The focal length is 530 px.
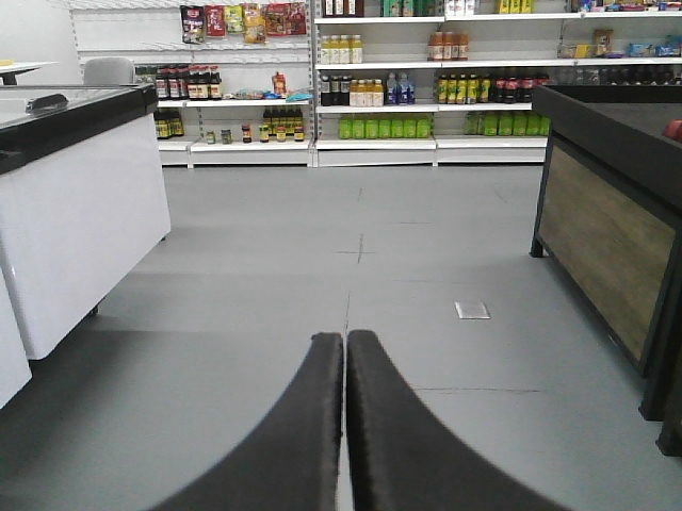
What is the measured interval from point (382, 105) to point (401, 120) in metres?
0.226

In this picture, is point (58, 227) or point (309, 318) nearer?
point (58, 227)

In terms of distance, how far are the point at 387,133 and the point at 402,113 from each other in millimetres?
191

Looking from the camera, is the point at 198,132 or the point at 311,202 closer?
the point at 311,202

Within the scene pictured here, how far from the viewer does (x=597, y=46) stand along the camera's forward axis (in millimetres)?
3844

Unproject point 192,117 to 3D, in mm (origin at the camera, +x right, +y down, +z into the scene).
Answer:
(-1179, -987, 4292)

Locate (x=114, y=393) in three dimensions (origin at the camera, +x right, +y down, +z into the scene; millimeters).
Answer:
(-671, 465, 1601)

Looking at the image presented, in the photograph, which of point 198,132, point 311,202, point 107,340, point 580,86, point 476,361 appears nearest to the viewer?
point 476,361

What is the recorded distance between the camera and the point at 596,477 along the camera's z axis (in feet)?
4.150

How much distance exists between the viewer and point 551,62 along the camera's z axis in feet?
12.203

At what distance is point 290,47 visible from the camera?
405.8cm

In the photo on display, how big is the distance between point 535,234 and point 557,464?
4.256 ft

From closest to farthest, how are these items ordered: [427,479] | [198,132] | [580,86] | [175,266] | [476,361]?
[427,479], [476,361], [580,86], [175,266], [198,132]

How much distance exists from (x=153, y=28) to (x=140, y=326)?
2.953m

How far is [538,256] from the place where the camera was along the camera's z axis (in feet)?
7.961

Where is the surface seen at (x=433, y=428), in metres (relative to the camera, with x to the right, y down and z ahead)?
(0.014, 0.029, 0.080)

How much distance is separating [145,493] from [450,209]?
225.2 centimetres

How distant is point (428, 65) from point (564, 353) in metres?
2.606

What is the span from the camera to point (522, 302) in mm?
2046

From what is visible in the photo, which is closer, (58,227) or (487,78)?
(58,227)

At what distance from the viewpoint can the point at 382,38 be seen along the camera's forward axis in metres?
4.000

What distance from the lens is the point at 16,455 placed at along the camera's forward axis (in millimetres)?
1378

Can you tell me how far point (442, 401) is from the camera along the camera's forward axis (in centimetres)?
153.0
